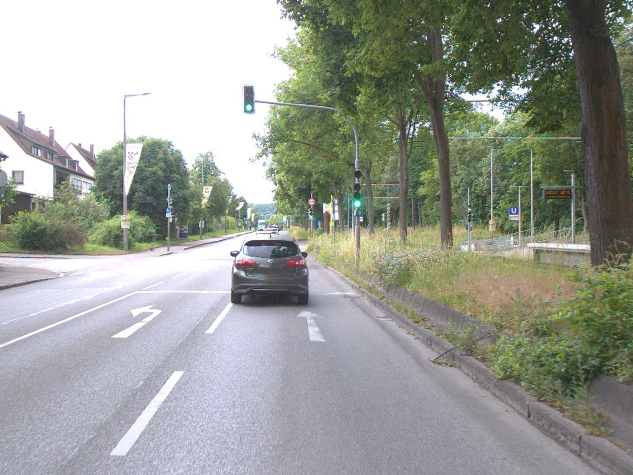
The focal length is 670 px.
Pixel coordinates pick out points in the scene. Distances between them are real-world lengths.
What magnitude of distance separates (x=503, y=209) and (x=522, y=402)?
197 feet

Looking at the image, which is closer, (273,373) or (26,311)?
(273,373)

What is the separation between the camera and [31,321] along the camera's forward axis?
40.5 feet

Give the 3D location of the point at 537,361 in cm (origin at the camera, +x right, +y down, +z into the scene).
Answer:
(202, 108, 623)

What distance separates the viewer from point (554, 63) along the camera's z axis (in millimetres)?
12534

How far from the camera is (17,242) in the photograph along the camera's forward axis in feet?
136

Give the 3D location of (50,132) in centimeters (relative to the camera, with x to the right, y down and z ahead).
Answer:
(-3081, -1161, 7735)

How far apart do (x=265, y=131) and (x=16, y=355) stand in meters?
26.8

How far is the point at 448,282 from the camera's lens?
1223cm

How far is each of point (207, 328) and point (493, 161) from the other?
197 ft

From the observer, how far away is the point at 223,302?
1563cm

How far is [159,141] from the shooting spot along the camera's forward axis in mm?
65454

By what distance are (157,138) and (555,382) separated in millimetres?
63076

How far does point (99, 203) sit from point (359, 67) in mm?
56851

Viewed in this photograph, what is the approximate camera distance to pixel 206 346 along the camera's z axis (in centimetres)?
940

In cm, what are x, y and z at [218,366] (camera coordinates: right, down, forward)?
(-117, 146, 799)

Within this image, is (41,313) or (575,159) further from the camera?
(575,159)

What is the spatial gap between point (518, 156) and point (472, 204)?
7.17 metres

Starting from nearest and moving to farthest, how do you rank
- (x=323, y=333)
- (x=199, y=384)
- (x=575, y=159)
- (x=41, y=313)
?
(x=199, y=384) → (x=323, y=333) → (x=41, y=313) → (x=575, y=159)

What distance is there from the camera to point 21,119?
223 feet

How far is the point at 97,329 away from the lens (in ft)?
35.7

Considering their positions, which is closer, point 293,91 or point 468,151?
point 293,91

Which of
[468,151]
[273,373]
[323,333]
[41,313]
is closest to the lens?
[273,373]
